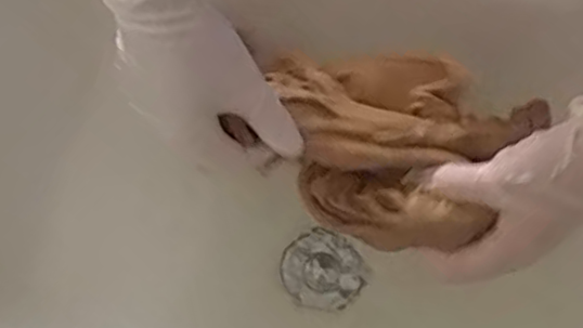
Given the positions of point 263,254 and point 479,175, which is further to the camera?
point 263,254

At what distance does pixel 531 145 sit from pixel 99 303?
31.4 centimetres

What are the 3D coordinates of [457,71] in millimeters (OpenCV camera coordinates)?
(103, -58, 463)

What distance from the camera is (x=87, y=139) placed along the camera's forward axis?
532 millimetres

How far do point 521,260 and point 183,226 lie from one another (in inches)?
10.16

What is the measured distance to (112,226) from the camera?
54.1 centimetres

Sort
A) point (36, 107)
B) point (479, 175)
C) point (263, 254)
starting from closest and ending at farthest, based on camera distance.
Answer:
point (479, 175) < point (36, 107) < point (263, 254)

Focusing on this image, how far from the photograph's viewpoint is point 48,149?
1.678ft

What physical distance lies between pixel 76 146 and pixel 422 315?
0.924ft

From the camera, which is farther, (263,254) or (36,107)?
(263,254)

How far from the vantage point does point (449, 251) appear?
1.408 feet

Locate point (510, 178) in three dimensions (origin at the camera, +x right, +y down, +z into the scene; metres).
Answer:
(0.112, 0.006, 0.391)

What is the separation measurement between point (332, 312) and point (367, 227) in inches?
5.42

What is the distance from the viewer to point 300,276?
566 millimetres

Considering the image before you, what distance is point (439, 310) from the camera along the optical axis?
545 mm

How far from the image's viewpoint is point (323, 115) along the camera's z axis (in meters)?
0.431

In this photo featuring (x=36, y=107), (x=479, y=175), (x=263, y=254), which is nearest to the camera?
(x=479, y=175)

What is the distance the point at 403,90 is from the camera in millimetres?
462

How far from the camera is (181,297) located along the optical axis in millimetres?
552

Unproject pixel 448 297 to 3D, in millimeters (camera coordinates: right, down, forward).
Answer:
(110, 94, 547)

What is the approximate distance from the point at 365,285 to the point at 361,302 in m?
0.013

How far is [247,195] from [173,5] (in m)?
0.259
